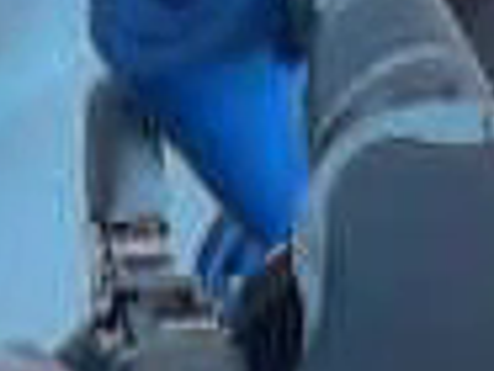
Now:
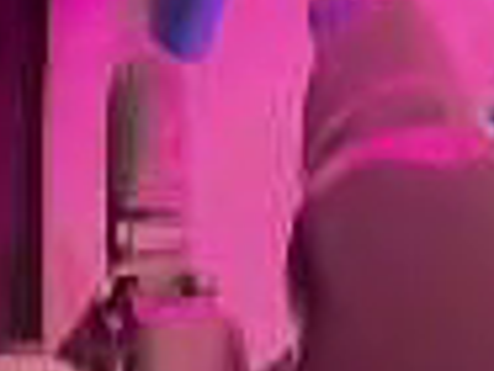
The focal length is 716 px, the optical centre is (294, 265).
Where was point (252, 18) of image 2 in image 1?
out of view
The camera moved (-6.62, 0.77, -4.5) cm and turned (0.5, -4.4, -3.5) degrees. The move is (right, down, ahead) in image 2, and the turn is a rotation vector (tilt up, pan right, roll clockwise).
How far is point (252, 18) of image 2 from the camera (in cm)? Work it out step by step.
In image 1: out of view, so can't triangulate
Depth by eye ~ 18.4 cm
